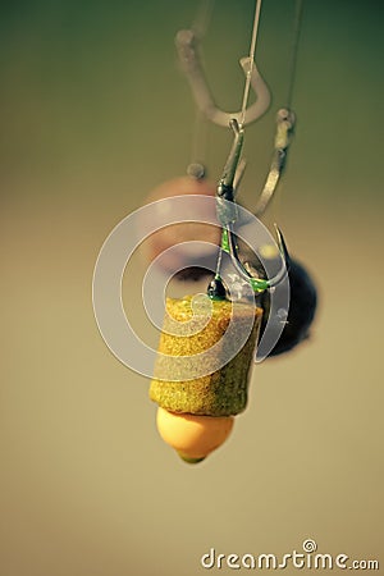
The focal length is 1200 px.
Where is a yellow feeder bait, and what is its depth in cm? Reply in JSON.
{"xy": [208, 392], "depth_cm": 16.4}
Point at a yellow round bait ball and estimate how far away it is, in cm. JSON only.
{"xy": [193, 433], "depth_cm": 16.5}
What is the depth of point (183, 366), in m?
0.165
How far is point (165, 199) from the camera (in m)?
0.173
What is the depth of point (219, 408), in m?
0.165
